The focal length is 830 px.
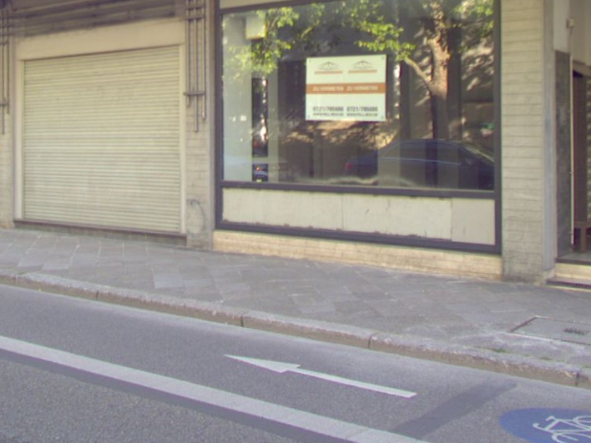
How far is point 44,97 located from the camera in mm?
12105

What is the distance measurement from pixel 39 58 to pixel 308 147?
8665mm

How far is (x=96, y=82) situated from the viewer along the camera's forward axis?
11457mm

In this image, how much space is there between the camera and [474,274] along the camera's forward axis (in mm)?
8715

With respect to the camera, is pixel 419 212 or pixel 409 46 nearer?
pixel 419 212

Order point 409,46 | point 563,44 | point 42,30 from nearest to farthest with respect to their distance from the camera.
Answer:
1. point 563,44
2. point 42,30
3. point 409,46

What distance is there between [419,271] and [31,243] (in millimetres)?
5489

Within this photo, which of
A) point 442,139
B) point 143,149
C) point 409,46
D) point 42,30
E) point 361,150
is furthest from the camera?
point 361,150

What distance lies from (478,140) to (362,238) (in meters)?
8.90

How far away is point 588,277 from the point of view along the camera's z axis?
8.37 metres

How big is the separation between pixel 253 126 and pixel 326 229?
1.99 m

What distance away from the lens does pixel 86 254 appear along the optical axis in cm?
1027

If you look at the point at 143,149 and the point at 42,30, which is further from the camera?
the point at 42,30

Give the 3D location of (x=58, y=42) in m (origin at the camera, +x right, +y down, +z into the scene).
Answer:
(-3.52, -2.56, 11.88)

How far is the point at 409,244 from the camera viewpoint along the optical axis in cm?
911

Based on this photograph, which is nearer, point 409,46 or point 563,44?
point 563,44

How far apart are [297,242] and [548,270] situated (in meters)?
2.78

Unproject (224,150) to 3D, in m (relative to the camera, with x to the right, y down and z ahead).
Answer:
(-0.89, -0.86, 10.37)

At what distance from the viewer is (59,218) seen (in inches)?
479

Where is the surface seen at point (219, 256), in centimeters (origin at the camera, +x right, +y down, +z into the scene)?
(-94, 42, 1018)

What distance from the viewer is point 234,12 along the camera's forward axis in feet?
33.5

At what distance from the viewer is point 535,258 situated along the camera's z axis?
8278mm

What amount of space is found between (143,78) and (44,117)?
2.09m
